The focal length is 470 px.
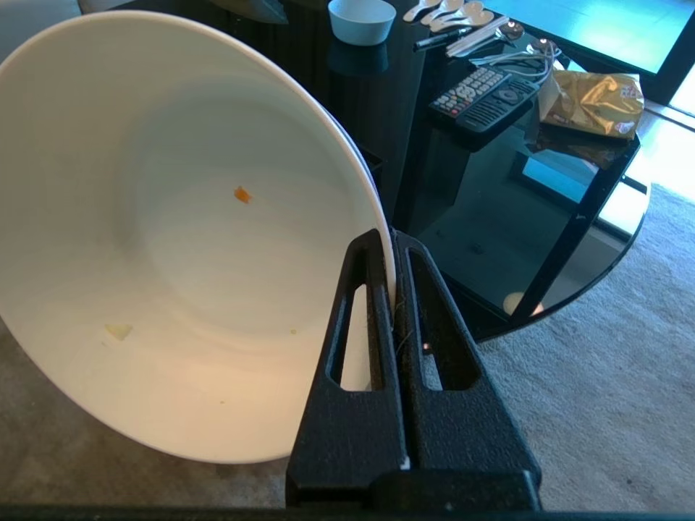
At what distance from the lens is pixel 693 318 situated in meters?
1.034

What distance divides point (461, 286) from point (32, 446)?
0.735 metres

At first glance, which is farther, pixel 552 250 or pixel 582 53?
pixel 582 53

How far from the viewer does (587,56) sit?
1.797 meters

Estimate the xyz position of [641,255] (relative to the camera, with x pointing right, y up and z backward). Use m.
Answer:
(0.731, 0.013, -1.153)

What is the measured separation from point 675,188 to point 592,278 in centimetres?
110.7

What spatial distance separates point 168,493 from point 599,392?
79.3 centimetres

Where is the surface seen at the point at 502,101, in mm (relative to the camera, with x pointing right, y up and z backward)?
(233, 240, -702)

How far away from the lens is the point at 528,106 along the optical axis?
723 mm

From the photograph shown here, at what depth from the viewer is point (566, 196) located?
1.941ft

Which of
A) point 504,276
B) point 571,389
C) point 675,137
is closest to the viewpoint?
point 504,276

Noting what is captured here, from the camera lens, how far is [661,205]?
129.1 centimetres

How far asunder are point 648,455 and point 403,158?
69.4 cm

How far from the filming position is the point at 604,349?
0.964m

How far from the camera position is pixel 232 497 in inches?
28.45

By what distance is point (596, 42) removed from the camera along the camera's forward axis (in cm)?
179.9

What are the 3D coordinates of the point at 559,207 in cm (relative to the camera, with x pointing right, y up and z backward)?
(26.2, 6.6, -57.7)

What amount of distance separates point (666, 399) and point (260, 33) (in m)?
1.036

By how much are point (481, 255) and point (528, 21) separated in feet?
6.068

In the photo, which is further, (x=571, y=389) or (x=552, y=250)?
(x=571, y=389)

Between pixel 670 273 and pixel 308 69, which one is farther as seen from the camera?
pixel 670 273

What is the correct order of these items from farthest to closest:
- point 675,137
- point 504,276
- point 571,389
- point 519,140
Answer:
1. point 675,137
2. point 571,389
3. point 519,140
4. point 504,276

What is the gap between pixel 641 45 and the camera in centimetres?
169.0
